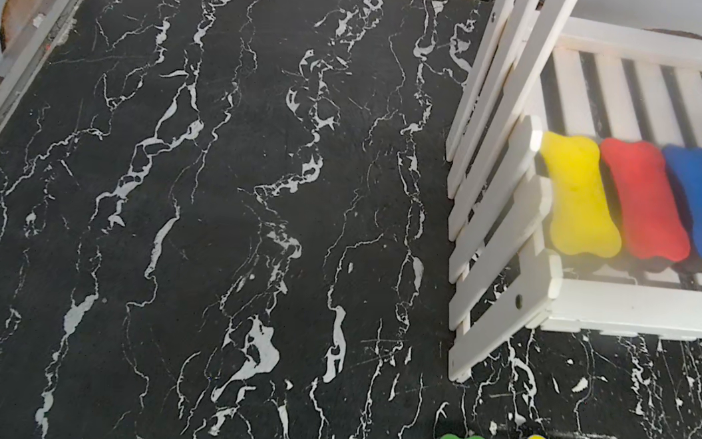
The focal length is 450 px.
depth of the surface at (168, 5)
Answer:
About 0.487 m.
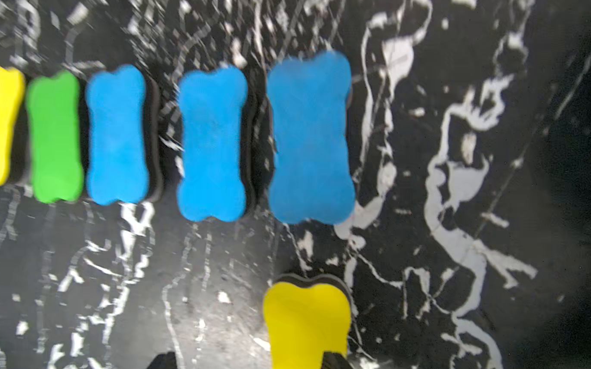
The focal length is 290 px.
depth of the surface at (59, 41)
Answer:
About 0.185 m.
